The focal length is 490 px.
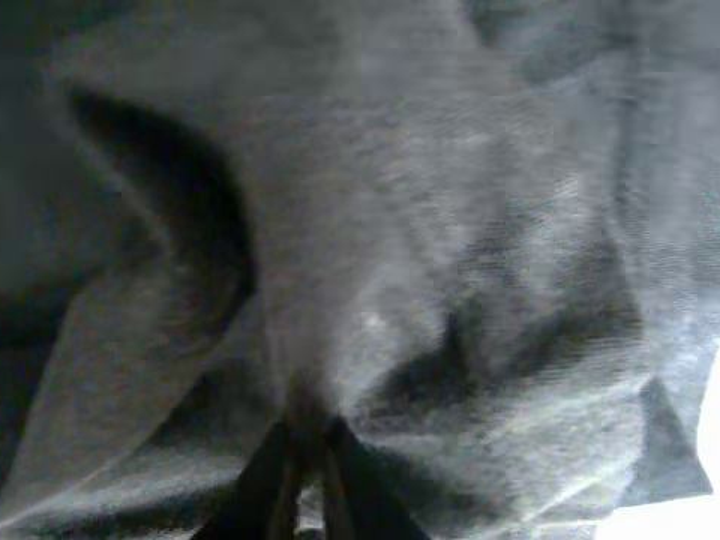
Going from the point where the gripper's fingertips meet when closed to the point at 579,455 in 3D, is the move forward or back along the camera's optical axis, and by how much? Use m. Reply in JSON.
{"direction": "forward", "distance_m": 0.023}

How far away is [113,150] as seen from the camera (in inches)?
3.26

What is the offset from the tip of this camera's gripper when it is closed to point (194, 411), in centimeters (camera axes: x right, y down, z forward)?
(-2.6, -0.4, 0.8)

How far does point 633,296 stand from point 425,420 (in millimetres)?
51

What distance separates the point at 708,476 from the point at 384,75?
0.131 m

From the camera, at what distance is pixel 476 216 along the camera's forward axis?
96mm

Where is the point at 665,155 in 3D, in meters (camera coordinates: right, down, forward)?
(0.058, -0.022, 0.099)

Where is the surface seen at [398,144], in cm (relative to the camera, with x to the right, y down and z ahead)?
(0.6, -2.2, 8.7)

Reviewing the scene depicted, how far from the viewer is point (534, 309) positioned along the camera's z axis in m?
0.104

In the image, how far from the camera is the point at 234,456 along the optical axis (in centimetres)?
10.2

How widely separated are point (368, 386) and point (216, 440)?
0.035 m

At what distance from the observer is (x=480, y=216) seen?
96 mm

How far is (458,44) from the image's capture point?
8.3 cm

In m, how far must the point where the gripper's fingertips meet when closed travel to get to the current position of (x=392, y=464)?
0.024

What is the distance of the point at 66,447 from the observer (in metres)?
0.095

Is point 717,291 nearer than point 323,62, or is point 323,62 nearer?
point 323,62

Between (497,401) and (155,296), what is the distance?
73 mm

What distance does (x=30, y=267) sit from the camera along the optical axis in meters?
0.094

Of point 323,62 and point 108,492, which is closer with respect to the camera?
point 323,62

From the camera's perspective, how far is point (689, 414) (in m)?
0.126

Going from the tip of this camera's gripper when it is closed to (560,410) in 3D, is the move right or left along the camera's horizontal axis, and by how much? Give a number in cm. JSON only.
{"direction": "right", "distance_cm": 5.4}

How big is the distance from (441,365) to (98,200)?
0.254 ft

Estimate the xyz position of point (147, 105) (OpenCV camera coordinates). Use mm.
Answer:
(-36, -28, 79)
